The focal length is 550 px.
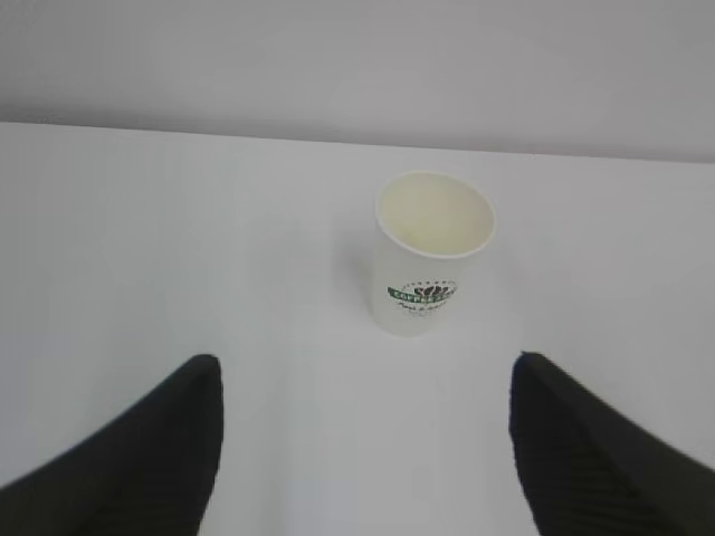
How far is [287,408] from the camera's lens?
400 mm

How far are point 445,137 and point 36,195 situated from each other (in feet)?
1.409

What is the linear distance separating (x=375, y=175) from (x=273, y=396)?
0.273 metres

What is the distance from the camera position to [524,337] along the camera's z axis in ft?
1.543

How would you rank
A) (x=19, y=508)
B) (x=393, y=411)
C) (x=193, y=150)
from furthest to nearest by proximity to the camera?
(x=193, y=150) > (x=393, y=411) > (x=19, y=508)

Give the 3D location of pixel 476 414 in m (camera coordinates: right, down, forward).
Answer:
(0.090, 0.124, 0.416)

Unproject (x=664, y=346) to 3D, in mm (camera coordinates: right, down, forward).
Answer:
(267, 84, 483)

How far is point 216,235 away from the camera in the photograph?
50.2 centimetres

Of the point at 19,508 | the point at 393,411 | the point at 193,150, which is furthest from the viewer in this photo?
the point at 193,150

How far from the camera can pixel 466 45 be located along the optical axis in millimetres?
553

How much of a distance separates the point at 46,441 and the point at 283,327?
6.96 inches

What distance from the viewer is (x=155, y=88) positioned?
58.0 cm

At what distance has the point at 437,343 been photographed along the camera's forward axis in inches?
17.92

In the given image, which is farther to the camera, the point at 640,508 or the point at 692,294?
the point at 692,294

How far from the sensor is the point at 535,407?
0.104 meters

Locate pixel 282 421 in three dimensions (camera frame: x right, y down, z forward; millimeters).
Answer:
(-54, 122, 393)

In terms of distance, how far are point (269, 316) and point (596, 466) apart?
385 mm

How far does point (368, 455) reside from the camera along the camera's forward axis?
385mm

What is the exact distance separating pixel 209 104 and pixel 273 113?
68 mm

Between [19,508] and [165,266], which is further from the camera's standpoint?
[165,266]

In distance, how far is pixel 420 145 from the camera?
0.657 metres

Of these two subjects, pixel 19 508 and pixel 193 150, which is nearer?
pixel 19 508

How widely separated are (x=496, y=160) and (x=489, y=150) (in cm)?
4.0
